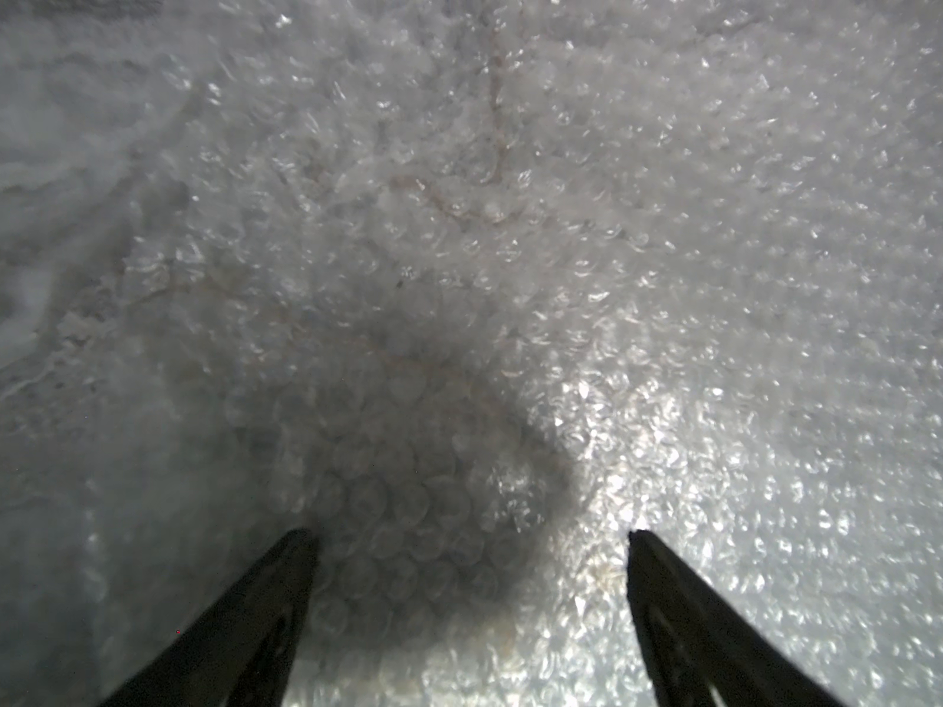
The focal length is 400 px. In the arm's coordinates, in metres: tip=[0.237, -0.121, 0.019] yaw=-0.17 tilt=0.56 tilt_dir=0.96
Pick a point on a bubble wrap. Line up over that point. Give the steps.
Bubble wrap: at (619, 428)
Going straight down, the gripper lands at: (462, 537)
Error right in the image ≈ 0.048 m
Error up in the image ≈ 0.026 m
Image right, in the arm's axes = (cos(yaw), sin(yaw)) = (cos(-0.17), sin(-0.17)) = (0.986, -0.169)
Image up, in the arm's axes = (-sin(yaw), cos(yaw)) = (0.169, 0.986)
Move = error right × image right + error up × image up = 0.048 × (0.986, -0.169) + 0.026 × (0.169, 0.986) = (0.052, 0.018) m
Target = tip + move = (0.237, -0.121) + (0.052, 0.018) = (0.289, -0.103) m
Distance to move = √(0.052² + 0.018²) = 0.055 m
Lined up before moving (within 0.02 m)? 0.055 ≥ 0.02, so no
